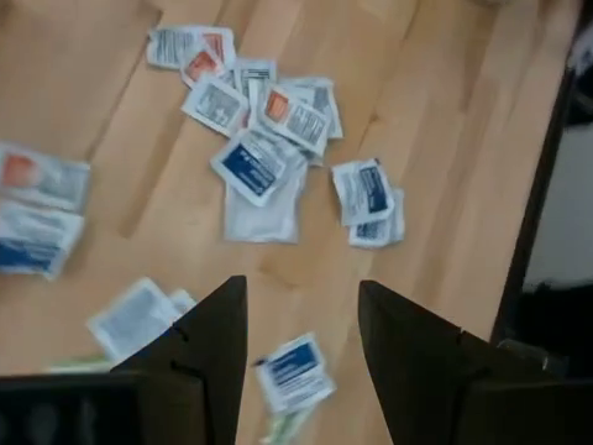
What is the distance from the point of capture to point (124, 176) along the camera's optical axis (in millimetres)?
262

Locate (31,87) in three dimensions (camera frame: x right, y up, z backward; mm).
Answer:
(-168, 86, -242)

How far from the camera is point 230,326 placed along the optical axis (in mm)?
77

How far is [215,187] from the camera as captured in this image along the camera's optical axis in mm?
286

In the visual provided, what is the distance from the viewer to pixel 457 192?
373 mm

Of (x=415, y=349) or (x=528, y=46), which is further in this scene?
(x=528, y=46)

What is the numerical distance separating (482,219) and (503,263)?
0.049 metres

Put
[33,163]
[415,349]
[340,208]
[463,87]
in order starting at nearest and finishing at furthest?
[415,349]
[33,163]
[340,208]
[463,87]

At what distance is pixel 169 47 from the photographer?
27.4 centimetres

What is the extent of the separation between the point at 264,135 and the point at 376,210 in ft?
0.367

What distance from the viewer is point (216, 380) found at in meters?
0.067

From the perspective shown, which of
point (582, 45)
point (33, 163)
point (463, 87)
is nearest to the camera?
point (33, 163)

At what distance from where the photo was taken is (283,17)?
31.1 centimetres

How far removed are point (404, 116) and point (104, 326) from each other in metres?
0.289

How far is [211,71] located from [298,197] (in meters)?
0.111

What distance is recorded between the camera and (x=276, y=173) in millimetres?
294

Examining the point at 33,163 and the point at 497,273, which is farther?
the point at 497,273

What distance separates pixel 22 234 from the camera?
0.238 metres

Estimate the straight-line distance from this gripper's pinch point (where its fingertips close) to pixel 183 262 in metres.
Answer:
0.187

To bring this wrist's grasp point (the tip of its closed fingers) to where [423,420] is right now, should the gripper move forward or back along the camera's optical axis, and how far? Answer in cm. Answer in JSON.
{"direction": "back", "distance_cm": 3.7}

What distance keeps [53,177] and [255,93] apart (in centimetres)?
14.9

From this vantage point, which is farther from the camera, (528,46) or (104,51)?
(528,46)

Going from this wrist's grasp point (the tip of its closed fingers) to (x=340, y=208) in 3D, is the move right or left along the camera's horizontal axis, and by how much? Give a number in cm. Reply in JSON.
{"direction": "right", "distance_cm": 3.2}

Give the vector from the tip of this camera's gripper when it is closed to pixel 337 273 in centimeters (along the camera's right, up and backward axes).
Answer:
(3.0, -2.1, -21.5)

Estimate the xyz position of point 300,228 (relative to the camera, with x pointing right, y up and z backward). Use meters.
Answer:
(0.003, -0.004, -0.311)

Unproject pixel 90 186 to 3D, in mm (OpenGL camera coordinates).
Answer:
(-135, 24, -254)

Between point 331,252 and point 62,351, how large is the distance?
203mm
